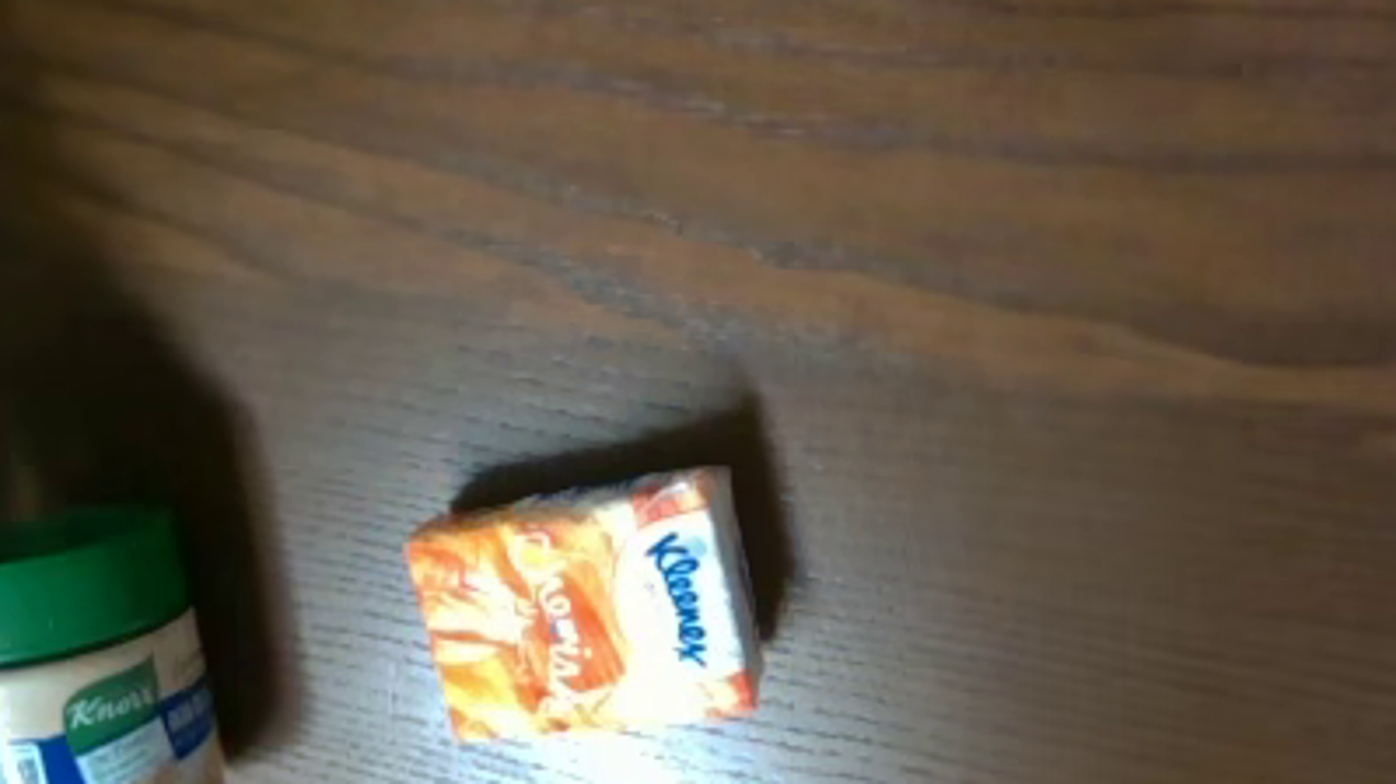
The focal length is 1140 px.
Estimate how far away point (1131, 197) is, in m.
0.23
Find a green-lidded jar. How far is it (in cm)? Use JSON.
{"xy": [36, 603], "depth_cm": 25.1}
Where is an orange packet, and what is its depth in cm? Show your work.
Pixel: (582, 589)
Edge pixels: (432, 639), (746, 587)
Size in pixels = sqrt((746 - 432)^2 + (639 - 587)^2) = 318 px
Real size: about 7.3 cm
Distance = focal length * real size / size in pixels = 1140 * 7.3 / 318 = 26.2 cm
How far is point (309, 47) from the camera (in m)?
0.26
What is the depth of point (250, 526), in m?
0.30
